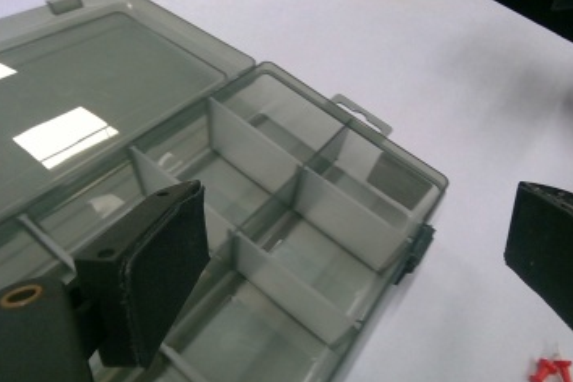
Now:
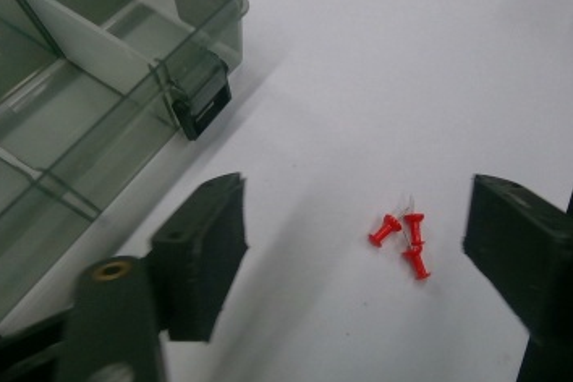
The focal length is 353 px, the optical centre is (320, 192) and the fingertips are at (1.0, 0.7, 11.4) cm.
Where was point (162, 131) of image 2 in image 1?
[379, 282]
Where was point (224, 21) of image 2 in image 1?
[431, 209]
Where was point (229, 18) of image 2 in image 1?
[433, 207]
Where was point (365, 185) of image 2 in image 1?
[518, 329]
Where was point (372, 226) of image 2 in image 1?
[530, 367]
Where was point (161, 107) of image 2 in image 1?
[396, 268]
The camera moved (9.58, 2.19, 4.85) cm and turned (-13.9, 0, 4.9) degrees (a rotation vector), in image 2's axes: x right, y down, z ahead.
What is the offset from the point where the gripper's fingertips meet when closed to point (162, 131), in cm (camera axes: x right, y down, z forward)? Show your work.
Same point in image 1: (379, 282)
Lens distortion: small
Without the rotation = (379, 282) rotated by (13.9, 0, -4.9) degrees = (381, 189)
Shift in x = 381 - 162 = 219 px
Pixels from centre = 381 - 320 = 61 px
Depth = (focal length * move right - pixels from centre * move ahead) / shift = (353 * 9.58 - 61 * 4.85) / 219 = (3381.74 - 295.85) / 219 = 3085.89 / 219 = 14.1 cm
Right of the camera = (x - centre x) * depth / focal length = (162 - 320) * 14.1 / 353 = -6.3 cm
Down from the camera = (y - centre y) * depth / focal length = (131 - 192) * 14.1 / 353 = -2.4 cm
From the fingertips = (right, down, depth) - fingertips = (-6.3, -2.4, 14.1) - (1.0, 0.7, 11.4) = (-7.3, -3.1, 2.7) cm
Between the fingers? no
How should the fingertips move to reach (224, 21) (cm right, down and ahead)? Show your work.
Same point in image 1: (431, 209)
Lens distortion: small
Without the rotation = (431, 209) rotated by (13.9, 0, -4.9) degrees = (431, 113)
Shift in x = 431 - 224 = 207 px
Pixels from centre = 431 - 320 = 111 px
Depth = (focal length * move right - pixels from centre * move ahead) / shift = (353 * 9.58 - 111 * 4.85) / 207 = (3381.74 - 538.35) / 207 = 2843.39 / 207 = 13.7 cm
Right of the camera = (x - centre x) * depth / focal length = (224 - 320) * 13.7 / 353 = -3.7 cm
Down from the camera = (y - centre y) * depth / focal length = (21 - 192) * 13.7 / 353 = -6.6 cm
From the fingertips = (right, down, depth) - fingertips = (-3.7, -6.6, 13.7) - (1.0, 0.7, 11.4) = (-4.7, -7.3, 2.3) cm
Between the fingers? no
